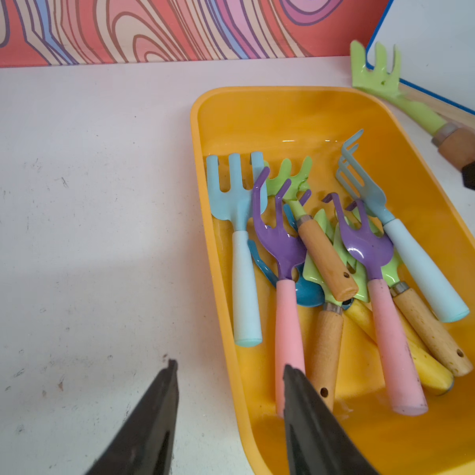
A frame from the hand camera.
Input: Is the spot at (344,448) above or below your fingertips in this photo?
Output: below
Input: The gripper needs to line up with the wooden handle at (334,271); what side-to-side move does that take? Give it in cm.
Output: 9.6 right
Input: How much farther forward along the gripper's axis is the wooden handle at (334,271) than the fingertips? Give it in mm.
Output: 139
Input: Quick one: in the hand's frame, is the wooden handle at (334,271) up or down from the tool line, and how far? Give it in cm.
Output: 4.9 down
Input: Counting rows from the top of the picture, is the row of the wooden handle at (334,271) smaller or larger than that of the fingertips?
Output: smaller
